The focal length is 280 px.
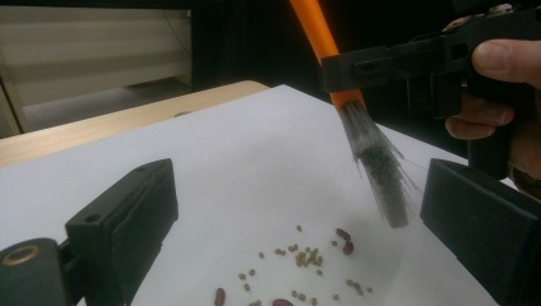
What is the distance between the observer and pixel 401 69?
164 millimetres

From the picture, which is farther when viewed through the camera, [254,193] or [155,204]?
[254,193]

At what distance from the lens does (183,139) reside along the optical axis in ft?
1.281

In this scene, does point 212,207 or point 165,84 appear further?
point 165,84

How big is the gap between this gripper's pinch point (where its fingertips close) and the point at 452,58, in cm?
11.9

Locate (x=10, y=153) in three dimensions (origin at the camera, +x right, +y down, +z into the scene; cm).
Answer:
(-32.3, 0.0, 34.2)

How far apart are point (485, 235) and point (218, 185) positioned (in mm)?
277

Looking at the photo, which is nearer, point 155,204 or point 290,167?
point 155,204

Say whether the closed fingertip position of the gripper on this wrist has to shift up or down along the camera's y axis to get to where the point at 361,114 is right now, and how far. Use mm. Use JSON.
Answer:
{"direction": "up", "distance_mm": 33}

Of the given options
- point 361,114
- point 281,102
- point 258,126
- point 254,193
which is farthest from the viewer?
point 281,102

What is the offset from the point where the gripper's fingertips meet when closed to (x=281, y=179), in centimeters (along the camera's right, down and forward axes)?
(0.4, 2.5, 23.5)

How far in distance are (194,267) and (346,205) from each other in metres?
0.180

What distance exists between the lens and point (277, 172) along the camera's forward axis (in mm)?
359

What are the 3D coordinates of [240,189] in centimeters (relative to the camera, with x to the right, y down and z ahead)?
(-3.5, 4.2, 32.1)

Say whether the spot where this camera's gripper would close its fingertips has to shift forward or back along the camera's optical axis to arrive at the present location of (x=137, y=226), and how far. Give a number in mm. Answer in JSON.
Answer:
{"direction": "back", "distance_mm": 45}

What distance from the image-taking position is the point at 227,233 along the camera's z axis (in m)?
0.265

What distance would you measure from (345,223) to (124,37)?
1455 mm

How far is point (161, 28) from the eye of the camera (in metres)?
1.436

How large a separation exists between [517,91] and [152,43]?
158.4 cm

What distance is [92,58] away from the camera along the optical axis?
1.281 meters

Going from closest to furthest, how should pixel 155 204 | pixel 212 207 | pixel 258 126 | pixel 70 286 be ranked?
pixel 70 286, pixel 155 204, pixel 212 207, pixel 258 126

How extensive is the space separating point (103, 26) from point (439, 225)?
1.544 m

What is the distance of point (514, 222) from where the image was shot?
0.062m

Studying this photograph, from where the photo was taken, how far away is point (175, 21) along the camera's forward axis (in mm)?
1468

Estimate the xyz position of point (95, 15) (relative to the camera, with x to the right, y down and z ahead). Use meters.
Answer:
(-0.774, -0.606, 1.208)

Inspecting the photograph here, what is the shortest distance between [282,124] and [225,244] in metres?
0.261

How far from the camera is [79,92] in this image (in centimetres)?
131.2
